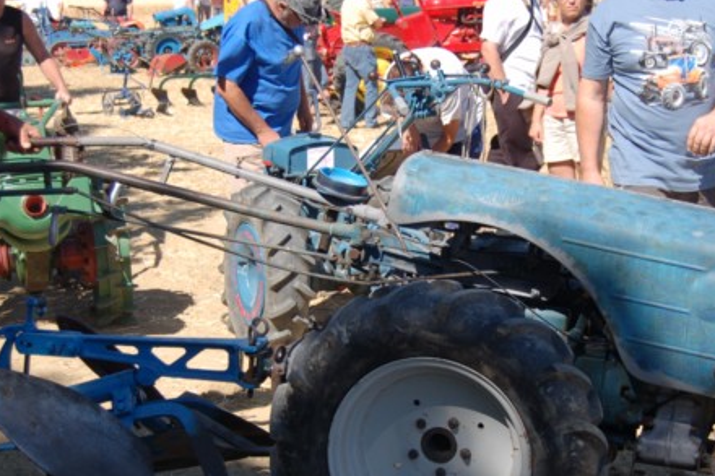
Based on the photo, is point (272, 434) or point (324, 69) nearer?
point (272, 434)

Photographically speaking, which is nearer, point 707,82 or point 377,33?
point 707,82

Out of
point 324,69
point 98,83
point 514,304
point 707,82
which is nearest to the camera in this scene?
point 514,304

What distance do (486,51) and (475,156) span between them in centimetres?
76

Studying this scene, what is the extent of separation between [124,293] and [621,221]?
4.00 meters

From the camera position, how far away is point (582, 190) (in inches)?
159

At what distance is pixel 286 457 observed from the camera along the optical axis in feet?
12.8

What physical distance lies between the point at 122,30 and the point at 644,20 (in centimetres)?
1782

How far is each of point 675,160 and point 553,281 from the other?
3.46 ft

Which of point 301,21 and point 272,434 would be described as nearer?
point 272,434

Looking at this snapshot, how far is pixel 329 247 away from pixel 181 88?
565 inches

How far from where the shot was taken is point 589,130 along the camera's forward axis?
518 centimetres

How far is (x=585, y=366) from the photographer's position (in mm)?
4109

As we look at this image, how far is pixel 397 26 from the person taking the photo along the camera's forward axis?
61.2 feet

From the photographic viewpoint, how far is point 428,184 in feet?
13.7

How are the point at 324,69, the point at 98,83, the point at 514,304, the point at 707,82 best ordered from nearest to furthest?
the point at 514,304 → the point at 707,82 → the point at 324,69 → the point at 98,83

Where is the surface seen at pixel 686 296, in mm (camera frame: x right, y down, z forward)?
(1035, 184, 3810)

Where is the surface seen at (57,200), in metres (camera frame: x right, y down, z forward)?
(-1.76, -0.22, 7.21)

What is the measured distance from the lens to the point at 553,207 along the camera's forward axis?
3.97 m

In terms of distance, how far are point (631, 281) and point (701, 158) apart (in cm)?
135

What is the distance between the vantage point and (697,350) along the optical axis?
3.82m

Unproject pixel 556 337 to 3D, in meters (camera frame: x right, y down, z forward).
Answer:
(0.60, 0.30, 3.69)

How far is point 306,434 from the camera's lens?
3.88m
